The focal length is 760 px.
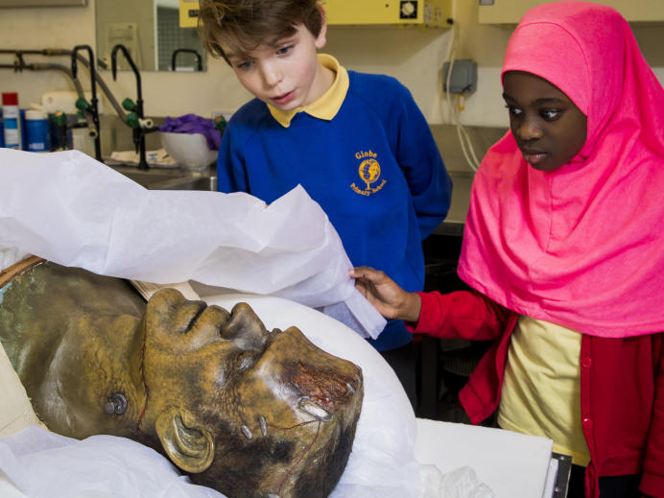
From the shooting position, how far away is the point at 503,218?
4.38 ft

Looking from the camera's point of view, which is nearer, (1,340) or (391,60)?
(1,340)

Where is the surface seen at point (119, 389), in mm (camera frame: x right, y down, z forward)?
(-242, 160, 858)

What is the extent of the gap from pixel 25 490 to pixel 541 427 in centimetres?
83

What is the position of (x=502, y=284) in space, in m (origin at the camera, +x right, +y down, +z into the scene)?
(0.29, 0.06, 1.33)

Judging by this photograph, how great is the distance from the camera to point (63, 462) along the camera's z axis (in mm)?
794

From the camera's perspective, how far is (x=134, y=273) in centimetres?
99

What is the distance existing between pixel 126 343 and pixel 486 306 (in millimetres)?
700

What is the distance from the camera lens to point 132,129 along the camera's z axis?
2.86m

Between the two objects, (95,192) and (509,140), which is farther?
(509,140)

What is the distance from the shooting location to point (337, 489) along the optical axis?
2.86 feet

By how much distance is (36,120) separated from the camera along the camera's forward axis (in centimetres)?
290

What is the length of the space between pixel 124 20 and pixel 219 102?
0.50 metres

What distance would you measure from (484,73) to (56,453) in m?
2.16

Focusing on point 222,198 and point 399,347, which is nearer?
point 222,198

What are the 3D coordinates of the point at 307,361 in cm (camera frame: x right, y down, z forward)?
(-3, 12, 81)

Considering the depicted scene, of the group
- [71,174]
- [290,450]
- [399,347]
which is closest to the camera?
[290,450]

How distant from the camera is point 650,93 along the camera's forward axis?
1180 mm

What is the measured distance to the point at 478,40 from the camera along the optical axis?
103 inches

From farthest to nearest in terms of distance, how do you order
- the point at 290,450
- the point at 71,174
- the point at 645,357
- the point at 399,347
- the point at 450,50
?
1. the point at 450,50
2. the point at 399,347
3. the point at 645,357
4. the point at 71,174
5. the point at 290,450

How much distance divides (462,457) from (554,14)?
0.66 metres

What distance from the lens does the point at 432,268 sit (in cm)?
223

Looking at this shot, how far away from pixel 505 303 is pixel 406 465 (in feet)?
1.51
